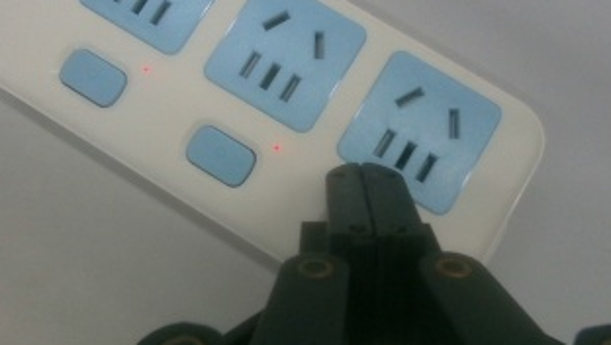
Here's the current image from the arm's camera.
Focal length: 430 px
**Question:** is there a white power strip here
**Answer:** Yes

